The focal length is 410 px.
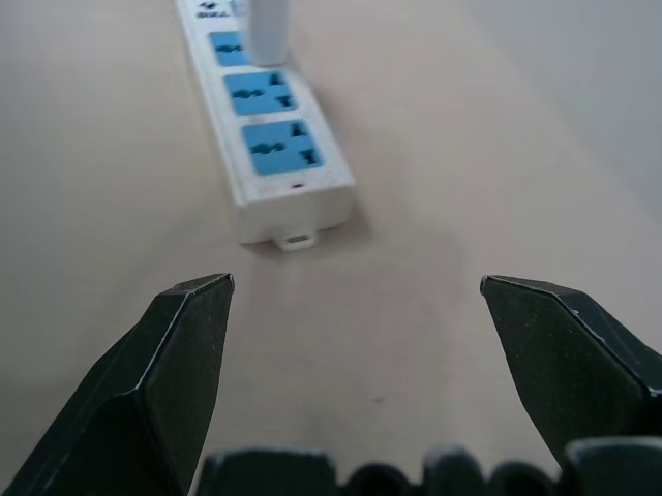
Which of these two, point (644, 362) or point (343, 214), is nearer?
point (644, 362)

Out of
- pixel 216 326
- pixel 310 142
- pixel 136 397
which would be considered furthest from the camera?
pixel 310 142

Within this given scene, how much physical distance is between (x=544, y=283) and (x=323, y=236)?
14.5cm

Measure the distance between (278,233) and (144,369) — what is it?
146 mm

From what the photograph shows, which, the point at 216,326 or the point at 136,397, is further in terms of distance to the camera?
the point at 216,326

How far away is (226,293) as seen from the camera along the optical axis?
3.94 inches

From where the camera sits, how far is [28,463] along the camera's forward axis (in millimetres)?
52

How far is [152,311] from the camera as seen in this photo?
0.238ft

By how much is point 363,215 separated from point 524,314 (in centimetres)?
15.4

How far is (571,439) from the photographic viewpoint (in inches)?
2.76

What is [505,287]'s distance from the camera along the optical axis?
0.093 metres

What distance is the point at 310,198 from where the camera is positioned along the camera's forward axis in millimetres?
196

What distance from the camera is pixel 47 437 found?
5.4cm

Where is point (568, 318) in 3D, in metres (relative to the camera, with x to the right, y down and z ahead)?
(0.043, 0.013, 0.071)

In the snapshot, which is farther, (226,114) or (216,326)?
(226,114)

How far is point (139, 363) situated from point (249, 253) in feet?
0.476

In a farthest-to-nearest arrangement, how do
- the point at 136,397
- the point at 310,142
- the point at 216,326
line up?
1. the point at 310,142
2. the point at 216,326
3. the point at 136,397

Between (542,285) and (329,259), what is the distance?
0.135 meters

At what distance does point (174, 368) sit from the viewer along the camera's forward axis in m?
0.067

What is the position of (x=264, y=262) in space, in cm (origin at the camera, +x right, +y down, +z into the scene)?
(-3.1, 0.8, 20.5)

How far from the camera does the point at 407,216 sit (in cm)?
23.9

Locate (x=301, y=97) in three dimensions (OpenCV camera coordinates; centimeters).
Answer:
(-1.4, -8.4, 22.9)

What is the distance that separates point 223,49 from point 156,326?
8.74 inches
